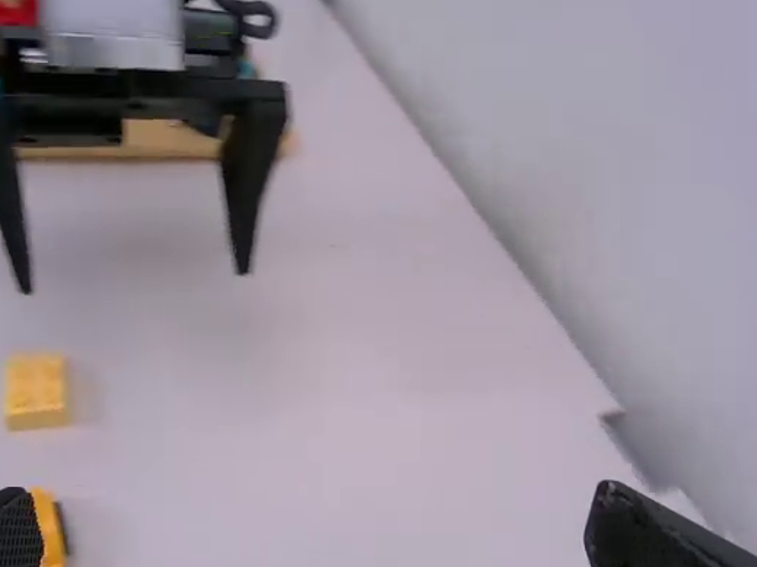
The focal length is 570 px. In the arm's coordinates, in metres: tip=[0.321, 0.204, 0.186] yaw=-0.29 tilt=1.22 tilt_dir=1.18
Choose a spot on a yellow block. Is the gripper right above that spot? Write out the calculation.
Yellow block: pixel (34, 391)
Where the gripper would land: below the picture
Gap right in the picture ≈ -0.103 m
Gap up in the picture ≈ 0.142 m
Picture right, in the arm's axes = (cos(yaw), sin(yaw)) = (cos(-0.29), sin(-0.29)) = (0.958, -0.286)
Picture up, in the arm's axes = (-sin(yaw), cos(yaw)) = (0.286, 0.958)
Move = gap right * picture right + gap up * picture up = -0.103 * (0.958, -0.286) + 0.142 * (0.286, 0.958) = (-0.058, 0.165) m
Goal = tip + move = (0.321, 0.204) + (-0.058, 0.165) = (0.263, 0.369) m
Distance to move = sqrt((-0.058)^2 + 0.165^2) = 0.175 m
Lined up (within 0.02 m)? 0.175 >= 0.02, so no
